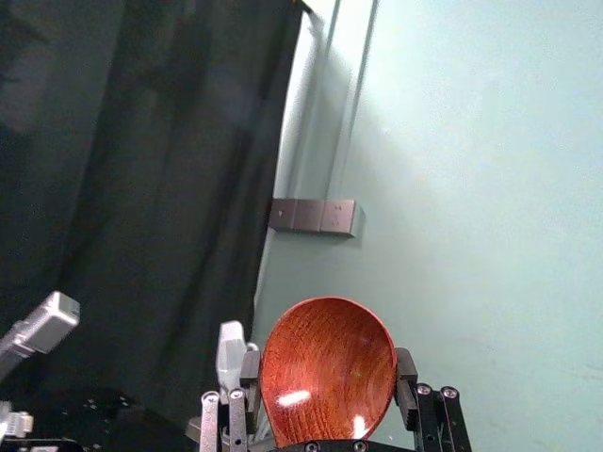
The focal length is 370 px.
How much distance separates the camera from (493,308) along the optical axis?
74.6cm

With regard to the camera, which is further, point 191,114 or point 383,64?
point 383,64

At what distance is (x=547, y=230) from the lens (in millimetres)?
727

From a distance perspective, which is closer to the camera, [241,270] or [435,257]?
[435,257]

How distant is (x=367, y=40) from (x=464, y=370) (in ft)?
2.949

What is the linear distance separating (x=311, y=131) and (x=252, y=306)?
536 mm

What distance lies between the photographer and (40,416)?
388mm

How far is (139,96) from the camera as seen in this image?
0.835 meters

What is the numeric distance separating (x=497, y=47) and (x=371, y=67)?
31.8 cm

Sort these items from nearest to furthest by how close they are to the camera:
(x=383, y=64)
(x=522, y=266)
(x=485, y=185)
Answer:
(x=522, y=266)
(x=485, y=185)
(x=383, y=64)

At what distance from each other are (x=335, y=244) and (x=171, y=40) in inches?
25.43

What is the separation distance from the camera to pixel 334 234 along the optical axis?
3.165 ft

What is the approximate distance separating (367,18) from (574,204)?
29.98 inches

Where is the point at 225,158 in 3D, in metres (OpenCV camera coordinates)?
(-0.199, -0.182, 0.986)

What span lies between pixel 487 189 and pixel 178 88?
0.763 metres

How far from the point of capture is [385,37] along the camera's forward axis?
3.405 feet

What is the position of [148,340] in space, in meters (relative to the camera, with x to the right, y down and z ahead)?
(-0.364, 0.272, 0.882)

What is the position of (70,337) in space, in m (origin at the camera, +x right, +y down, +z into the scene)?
(-0.482, 0.232, 0.769)

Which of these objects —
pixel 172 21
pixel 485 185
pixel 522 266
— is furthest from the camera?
pixel 172 21

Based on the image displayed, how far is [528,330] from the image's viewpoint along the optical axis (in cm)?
70.7

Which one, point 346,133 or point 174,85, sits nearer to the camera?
point 174,85

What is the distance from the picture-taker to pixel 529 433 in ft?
2.196

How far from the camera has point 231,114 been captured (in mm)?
1005
